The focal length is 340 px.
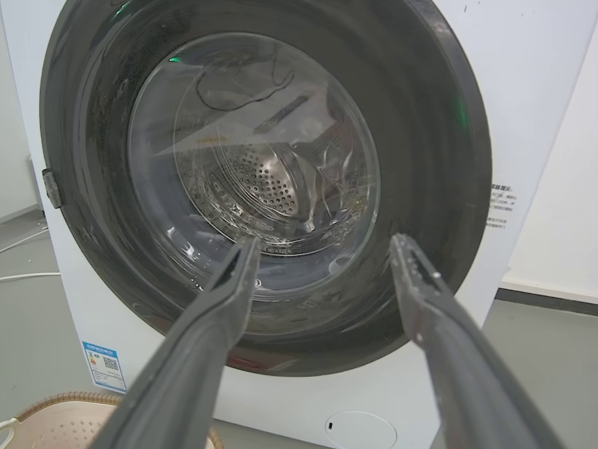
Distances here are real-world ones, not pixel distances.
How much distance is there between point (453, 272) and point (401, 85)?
0.180 m

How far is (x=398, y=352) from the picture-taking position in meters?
0.445

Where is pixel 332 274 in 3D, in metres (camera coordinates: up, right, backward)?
(-0.061, 0.040, -0.410)

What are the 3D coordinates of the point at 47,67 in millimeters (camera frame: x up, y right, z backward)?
(169, -271, -368)

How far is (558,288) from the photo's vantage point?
3.111ft

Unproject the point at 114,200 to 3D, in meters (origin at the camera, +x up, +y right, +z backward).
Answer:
(0.031, -0.231, -0.432)

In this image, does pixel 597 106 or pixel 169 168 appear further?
pixel 597 106

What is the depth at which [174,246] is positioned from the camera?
18.08 inches

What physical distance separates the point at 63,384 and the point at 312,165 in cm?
70.0

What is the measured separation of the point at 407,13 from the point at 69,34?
0.332m

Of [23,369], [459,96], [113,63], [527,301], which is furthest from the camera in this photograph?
[527,301]

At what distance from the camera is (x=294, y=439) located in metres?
0.607

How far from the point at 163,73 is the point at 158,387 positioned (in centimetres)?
37.8

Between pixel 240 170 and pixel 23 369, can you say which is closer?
pixel 240 170

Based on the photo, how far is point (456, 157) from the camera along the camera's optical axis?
283 millimetres

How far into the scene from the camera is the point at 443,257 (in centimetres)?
31.9

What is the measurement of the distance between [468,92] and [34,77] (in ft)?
1.582

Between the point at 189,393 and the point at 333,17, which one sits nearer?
the point at 189,393

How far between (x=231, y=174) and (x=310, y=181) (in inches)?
4.24

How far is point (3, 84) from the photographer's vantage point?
1059mm

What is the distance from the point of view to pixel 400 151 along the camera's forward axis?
30.9cm

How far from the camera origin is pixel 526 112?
29.6cm

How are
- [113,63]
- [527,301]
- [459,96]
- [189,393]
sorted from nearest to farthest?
1. [189,393]
2. [459,96]
3. [113,63]
4. [527,301]
